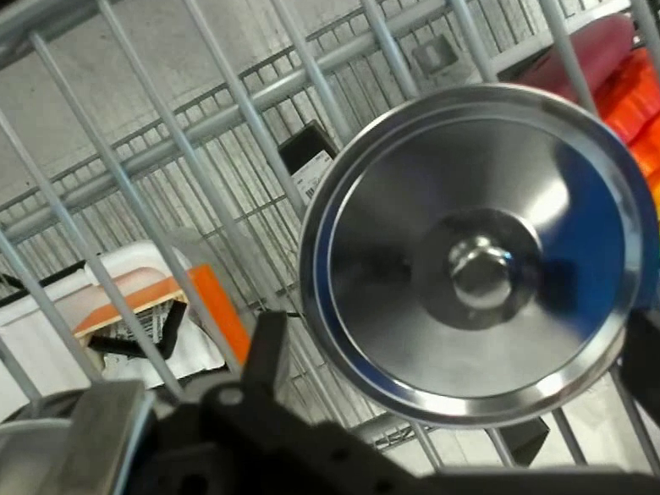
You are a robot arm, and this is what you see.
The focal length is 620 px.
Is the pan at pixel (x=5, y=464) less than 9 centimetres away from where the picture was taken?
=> No.
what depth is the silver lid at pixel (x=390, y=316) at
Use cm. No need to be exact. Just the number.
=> 19
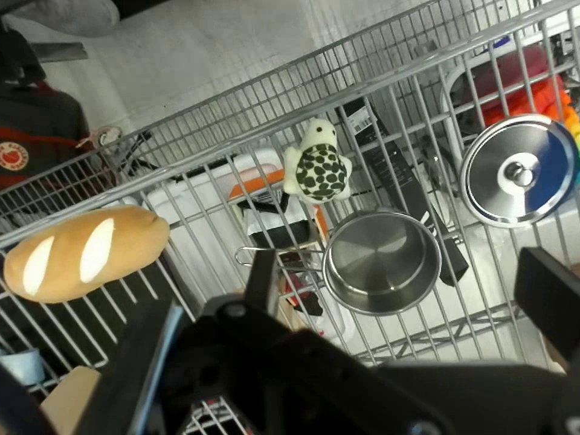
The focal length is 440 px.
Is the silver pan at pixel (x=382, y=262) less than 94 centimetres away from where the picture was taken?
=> Yes.
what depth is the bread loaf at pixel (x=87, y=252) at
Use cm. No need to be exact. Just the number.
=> 35
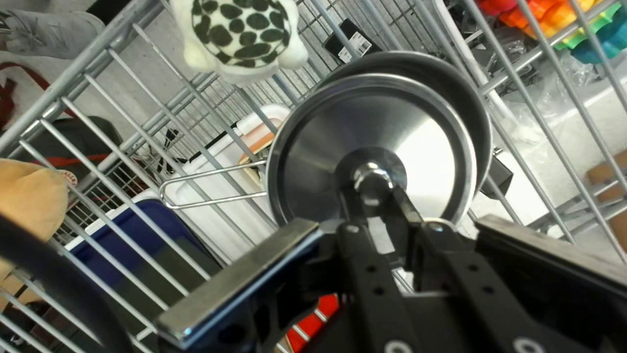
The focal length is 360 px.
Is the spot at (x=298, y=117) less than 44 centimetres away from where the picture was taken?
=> Yes.
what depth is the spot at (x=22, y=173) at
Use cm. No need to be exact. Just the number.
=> 19
